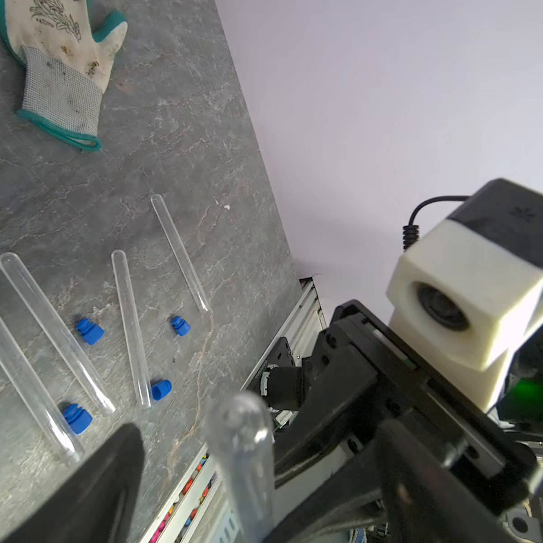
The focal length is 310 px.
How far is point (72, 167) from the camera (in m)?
0.286
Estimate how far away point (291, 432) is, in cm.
11.7
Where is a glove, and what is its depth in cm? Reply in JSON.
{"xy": [64, 53], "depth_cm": 28.2}
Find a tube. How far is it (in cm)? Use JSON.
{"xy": [21, 279], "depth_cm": 23.4}
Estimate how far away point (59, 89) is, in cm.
27.4
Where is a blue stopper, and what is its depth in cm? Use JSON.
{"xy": [91, 331], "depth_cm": 26.2}
